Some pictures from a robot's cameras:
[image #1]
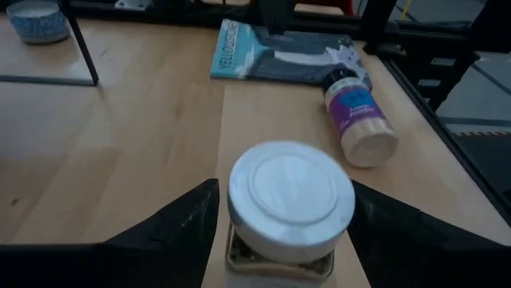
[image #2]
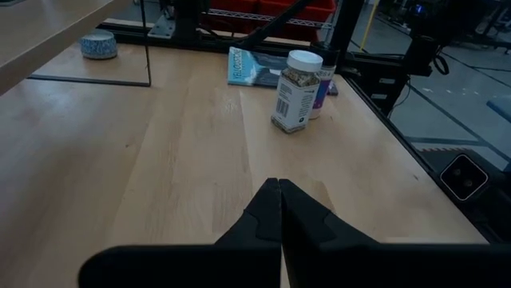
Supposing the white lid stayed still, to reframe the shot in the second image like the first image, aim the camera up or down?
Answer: up
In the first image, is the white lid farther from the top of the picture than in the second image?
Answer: yes
